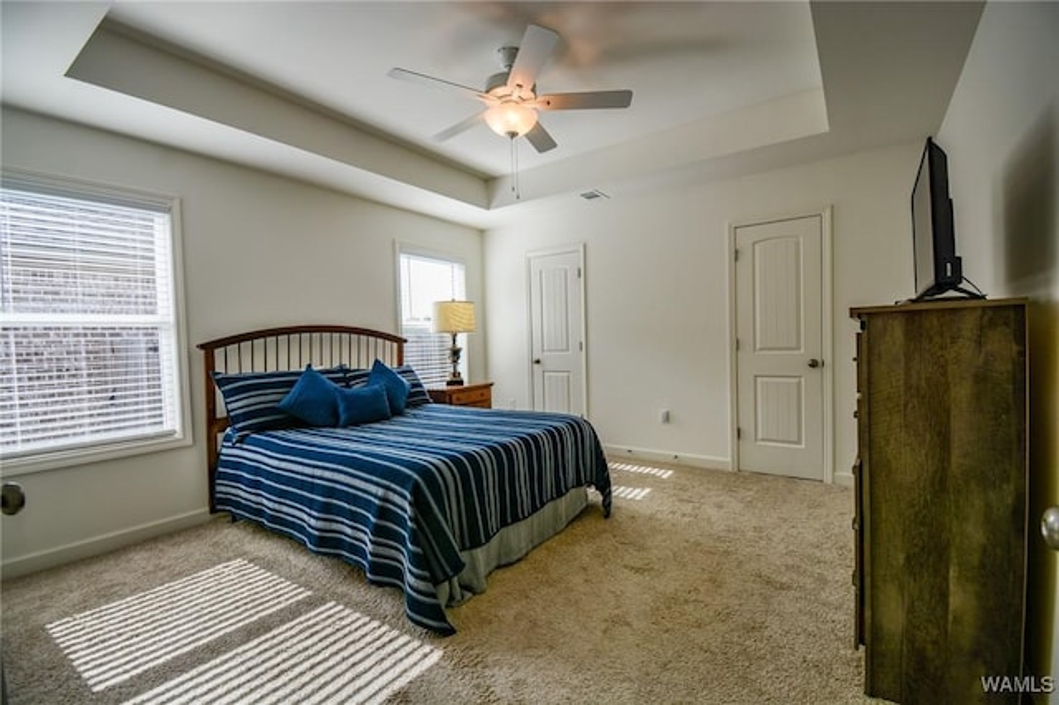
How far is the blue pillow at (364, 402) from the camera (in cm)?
329.7
